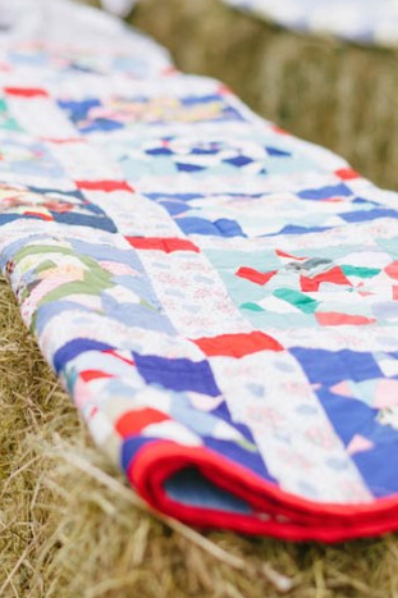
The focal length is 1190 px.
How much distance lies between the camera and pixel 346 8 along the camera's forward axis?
17.9 feet

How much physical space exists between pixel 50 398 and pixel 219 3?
15.2 ft

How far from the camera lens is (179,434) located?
1578mm

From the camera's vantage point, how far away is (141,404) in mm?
1644

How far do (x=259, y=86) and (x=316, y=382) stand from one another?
4.23 m

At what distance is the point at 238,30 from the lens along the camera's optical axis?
6.02 m

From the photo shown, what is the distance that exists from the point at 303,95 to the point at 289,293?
3616mm

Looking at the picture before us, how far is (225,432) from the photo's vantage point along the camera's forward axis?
5.38 feet

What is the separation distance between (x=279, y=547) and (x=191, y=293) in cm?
66

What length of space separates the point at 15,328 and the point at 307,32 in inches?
145

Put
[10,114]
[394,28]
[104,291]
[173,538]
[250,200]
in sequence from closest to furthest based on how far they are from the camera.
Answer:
1. [173,538]
2. [104,291]
3. [250,200]
4. [10,114]
5. [394,28]

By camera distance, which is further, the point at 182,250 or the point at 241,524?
the point at 182,250

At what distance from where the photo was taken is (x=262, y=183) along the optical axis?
9.19ft

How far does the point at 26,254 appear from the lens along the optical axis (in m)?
2.11

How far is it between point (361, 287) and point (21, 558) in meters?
0.78

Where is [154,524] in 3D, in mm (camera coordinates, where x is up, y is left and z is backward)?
(-294, 59, -1562)

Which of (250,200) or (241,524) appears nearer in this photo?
(241,524)

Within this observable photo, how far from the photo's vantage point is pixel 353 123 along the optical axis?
5.33 m

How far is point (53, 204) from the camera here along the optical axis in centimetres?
247

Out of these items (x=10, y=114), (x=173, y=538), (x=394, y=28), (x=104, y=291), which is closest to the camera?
(x=173, y=538)

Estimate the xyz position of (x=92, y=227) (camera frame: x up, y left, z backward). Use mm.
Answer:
(144, 213, -2383)

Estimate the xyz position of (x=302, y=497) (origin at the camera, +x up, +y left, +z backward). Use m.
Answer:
(-0.26, -0.13, -1.57)

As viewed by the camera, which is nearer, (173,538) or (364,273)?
(173,538)
